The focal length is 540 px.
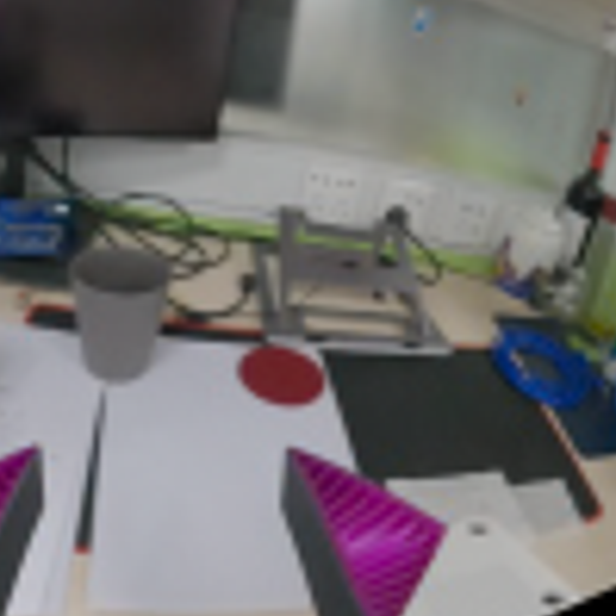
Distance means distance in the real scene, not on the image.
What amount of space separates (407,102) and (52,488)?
0.657 meters

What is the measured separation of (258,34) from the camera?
0.644m

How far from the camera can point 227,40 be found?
1.891ft

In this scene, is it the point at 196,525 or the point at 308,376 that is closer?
the point at 196,525

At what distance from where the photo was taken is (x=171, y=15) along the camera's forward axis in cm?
52.8

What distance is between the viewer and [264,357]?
21.59 inches

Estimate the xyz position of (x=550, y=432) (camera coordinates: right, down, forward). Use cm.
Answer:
(28.2, 14.3, 55.5)

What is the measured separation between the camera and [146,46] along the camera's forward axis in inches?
21.06

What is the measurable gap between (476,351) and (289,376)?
0.264 meters

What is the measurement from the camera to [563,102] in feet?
2.536

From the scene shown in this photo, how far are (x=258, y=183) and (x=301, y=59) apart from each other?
18.2 centimetres

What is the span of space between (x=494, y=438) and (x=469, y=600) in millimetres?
483

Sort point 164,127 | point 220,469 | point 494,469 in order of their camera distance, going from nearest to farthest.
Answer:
point 220,469
point 494,469
point 164,127

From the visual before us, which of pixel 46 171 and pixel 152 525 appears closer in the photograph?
pixel 152 525

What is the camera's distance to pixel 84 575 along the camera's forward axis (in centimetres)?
30.4

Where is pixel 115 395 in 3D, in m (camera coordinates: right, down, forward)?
(-0.164, 0.079, 0.450)

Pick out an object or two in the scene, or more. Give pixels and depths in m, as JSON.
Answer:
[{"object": "grey cup", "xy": [121, 308], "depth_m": 0.405}]

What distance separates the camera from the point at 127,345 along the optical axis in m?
0.436
